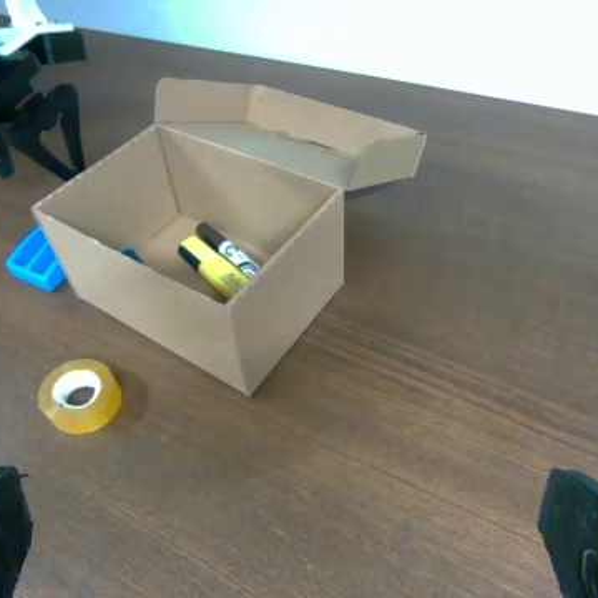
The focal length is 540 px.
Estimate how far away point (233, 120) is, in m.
0.549
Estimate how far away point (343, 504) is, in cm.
34.2
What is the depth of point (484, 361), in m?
0.403
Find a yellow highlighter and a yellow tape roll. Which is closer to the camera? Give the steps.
Yellow highlighter: at (203, 258), depth ≈ 47.8 cm
Yellow tape roll: at (78, 417), depth ≈ 38.1 cm
Compare the depths: 38.1 < 47.8
Answer: yellow tape roll
